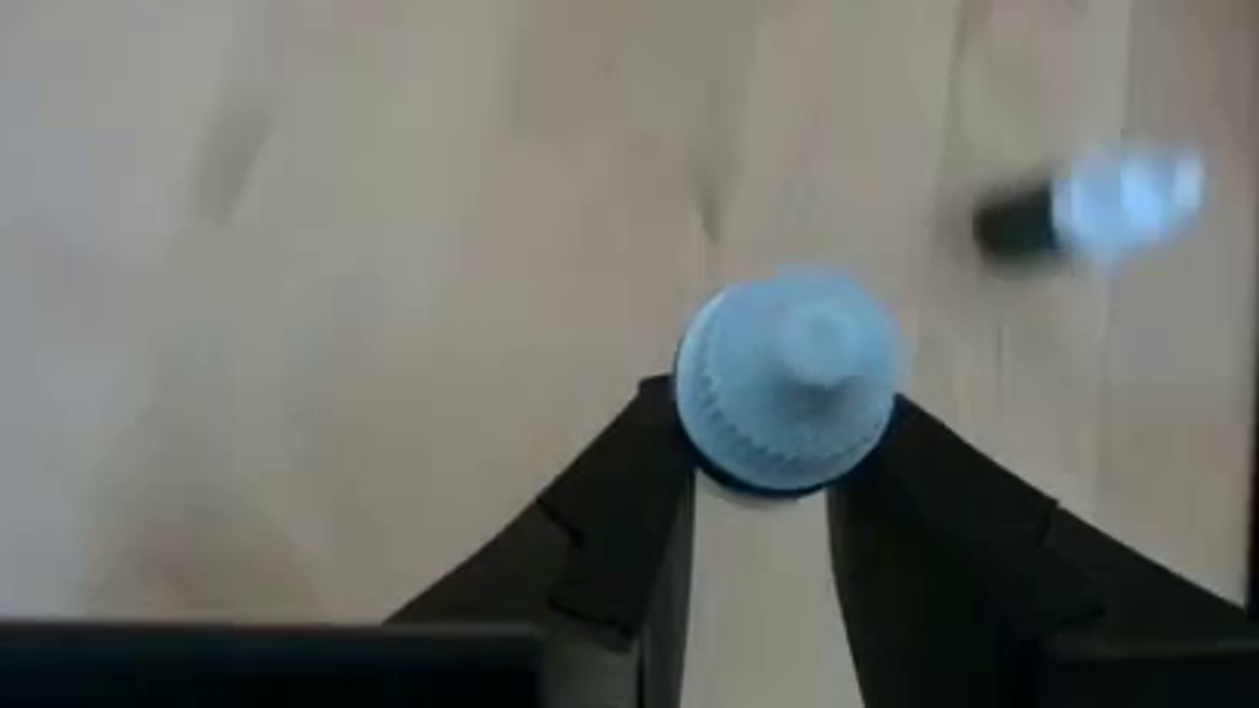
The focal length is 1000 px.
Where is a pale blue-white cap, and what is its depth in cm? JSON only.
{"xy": [789, 386], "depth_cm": 7.7}
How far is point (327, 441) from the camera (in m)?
0.17
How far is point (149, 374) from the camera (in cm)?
16.0
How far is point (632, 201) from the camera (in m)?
0.19
